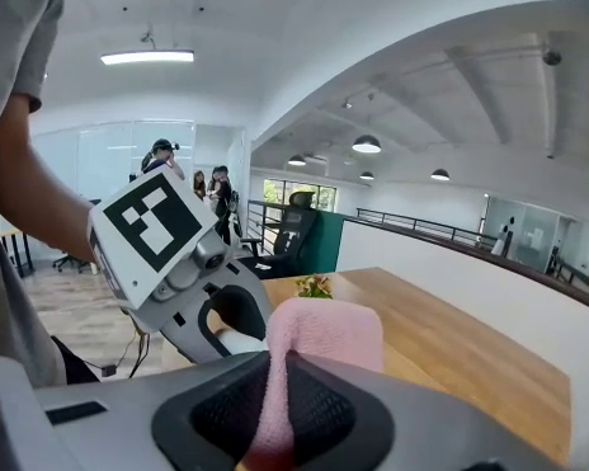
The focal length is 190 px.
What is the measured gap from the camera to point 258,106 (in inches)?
124.44

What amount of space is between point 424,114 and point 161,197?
208.79 inches

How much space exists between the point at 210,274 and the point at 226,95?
12.429 feet

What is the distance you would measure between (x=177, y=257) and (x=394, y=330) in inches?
22.91

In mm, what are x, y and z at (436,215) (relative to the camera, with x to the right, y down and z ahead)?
(4081, -671, 4921)

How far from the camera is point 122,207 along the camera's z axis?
0.10m

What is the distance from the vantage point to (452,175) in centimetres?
433.1

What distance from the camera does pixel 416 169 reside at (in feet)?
16.75

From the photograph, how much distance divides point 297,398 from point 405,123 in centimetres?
561.8

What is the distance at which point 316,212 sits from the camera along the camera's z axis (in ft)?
5.29

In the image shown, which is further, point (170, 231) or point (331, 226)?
point (331, 226)

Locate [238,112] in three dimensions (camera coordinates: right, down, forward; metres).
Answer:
(-0.958, -2.189, 3.052)

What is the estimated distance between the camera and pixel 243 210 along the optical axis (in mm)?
3603

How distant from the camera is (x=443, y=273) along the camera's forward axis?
70.7cm

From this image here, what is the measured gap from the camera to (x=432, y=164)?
15.465ft

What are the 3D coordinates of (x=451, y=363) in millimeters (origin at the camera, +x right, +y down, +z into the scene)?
(408, 312, 348)

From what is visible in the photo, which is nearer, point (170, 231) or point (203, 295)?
point (170, 231)

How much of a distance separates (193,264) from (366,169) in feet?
22.06

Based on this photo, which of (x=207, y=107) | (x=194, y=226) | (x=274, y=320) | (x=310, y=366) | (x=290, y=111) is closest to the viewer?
(x=310, y=366)

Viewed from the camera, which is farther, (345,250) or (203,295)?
(345,250)

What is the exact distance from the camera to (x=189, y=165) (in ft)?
10.00

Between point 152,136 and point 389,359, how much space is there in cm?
387.1

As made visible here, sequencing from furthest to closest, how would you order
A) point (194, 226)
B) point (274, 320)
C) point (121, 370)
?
point (121, 370), point (194, 226), point (274, 320)
